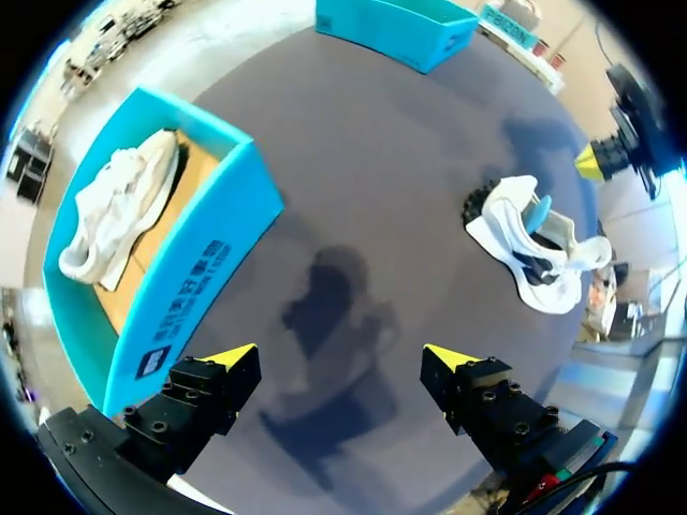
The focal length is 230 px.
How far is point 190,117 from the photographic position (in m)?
0.153

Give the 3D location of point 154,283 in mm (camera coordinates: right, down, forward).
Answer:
(-147, 17, 132)

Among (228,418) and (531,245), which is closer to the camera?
(228,418)

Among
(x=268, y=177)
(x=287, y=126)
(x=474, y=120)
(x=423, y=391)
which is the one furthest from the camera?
(x=474, y=120)

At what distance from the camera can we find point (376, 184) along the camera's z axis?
29.2cm

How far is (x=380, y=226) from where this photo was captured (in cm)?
28.5

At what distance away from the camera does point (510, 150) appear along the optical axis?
0.322 meters

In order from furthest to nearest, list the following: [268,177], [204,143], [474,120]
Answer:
[474,120], [204,143], [268,177]

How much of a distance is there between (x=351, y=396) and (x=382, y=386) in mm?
43

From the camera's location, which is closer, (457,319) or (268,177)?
(268,177)

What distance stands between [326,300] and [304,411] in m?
0.157

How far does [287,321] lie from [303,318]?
0.067ft

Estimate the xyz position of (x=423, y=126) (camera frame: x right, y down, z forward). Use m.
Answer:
(0.135, -0.227, 0.311)

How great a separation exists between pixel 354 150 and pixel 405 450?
0.459m

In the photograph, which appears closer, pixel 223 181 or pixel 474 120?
pixel 223 181

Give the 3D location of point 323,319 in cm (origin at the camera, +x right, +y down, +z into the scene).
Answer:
(-2.2, 6.9, 26.9)

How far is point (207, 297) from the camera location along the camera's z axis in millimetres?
240

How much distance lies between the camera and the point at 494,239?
0.871 ft

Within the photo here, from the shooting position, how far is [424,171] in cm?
30.0

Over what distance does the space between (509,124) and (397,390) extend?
22.46 inches

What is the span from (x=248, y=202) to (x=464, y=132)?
375 mm

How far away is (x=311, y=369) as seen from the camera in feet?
0.855

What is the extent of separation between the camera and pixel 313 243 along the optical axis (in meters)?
0.278
